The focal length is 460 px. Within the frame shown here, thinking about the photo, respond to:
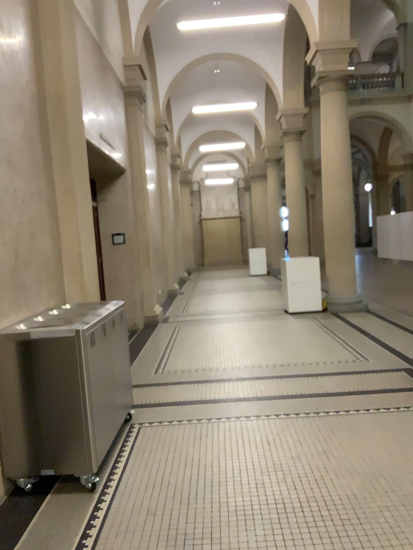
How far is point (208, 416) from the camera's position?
3.79 meters

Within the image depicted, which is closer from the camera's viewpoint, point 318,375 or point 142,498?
point 142,498

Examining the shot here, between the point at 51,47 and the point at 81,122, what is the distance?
2.27 ft

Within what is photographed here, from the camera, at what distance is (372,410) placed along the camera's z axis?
12.1ft

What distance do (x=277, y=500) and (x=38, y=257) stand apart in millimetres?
2415

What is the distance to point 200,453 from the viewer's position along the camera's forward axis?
3174 mm

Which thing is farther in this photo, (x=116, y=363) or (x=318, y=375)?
(x=318, y=375)

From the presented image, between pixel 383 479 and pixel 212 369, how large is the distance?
2.43 m

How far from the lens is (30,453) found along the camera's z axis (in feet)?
9.28

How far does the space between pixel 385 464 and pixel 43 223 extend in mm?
3014

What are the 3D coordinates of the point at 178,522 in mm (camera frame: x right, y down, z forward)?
(-153, 1321, 2451)

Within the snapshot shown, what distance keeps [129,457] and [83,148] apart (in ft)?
9.56

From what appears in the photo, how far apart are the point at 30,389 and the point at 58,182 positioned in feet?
6.59

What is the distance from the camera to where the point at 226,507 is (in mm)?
2547

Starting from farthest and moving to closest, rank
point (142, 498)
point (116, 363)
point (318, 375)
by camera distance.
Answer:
point (318, 375) → point (116, 363) → point (142, 498)

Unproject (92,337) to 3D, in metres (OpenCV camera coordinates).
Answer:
(-0.74, 0.41, 2.98)

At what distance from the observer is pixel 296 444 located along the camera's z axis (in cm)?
319

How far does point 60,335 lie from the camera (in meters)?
2.71

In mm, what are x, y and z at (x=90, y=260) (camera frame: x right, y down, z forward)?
(-1117, -128, 4410)

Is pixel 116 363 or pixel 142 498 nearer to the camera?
pixel 142 498

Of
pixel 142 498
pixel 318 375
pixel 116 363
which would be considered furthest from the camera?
pixel 318 375

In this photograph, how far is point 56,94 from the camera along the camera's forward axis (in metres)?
4.13

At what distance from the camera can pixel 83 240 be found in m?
4.34
